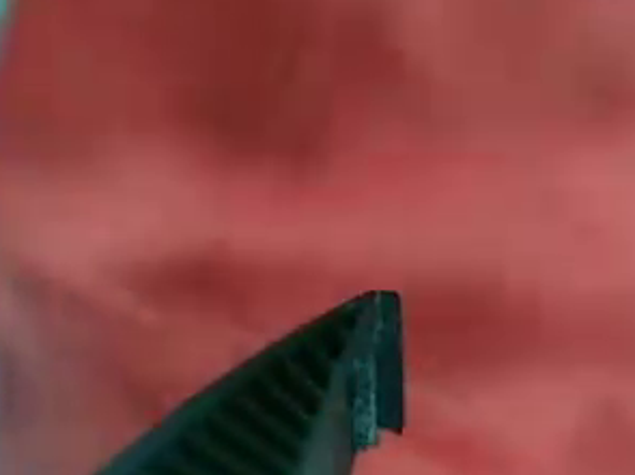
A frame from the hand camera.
distance the point at (13, 334) and the point at (82, 454)
Measure in millimetres.
27 millimetres
How far is the point at (304, 452) from me, looking through this camera? Measure in millimetres.
103 millimetres
Give me the depth of the point at (244, 310). Measure in millimetres.
186 millimetres
Given the point at (125, 338) and the point at (285, 413), return the one farther from the camera.
the point at (125, 338)
Where along the depth axis is the point at (13, 334), counting from the camera? Measure in millimetres.
193 millimetres
Give me the range from the camera to the point at (82, 454). Measure in millimetres.
199 millimetres
How much distance separates the camera from the point at (302, 267)? Measure in millimetres.
182 millimetres
